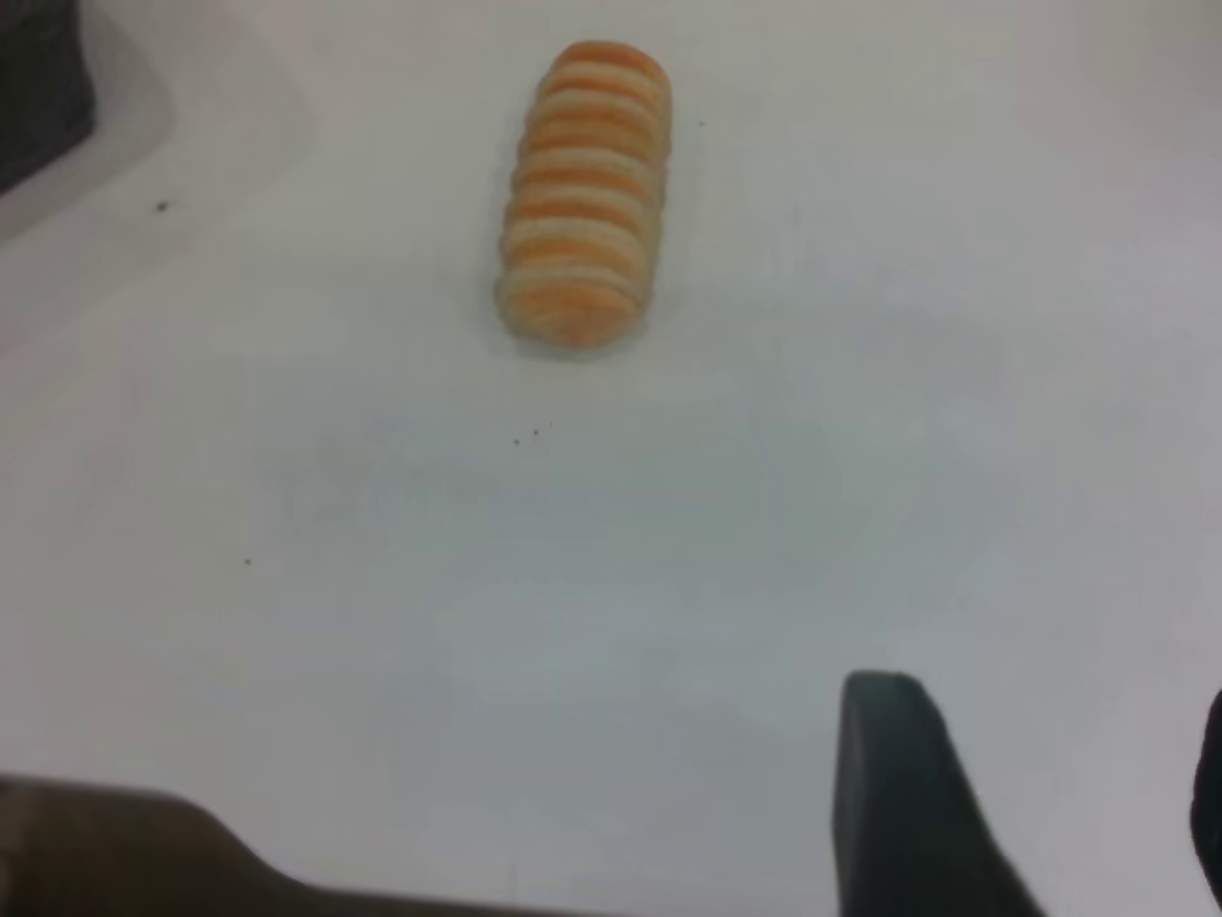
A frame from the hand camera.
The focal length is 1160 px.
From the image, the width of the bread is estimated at six centimetres.
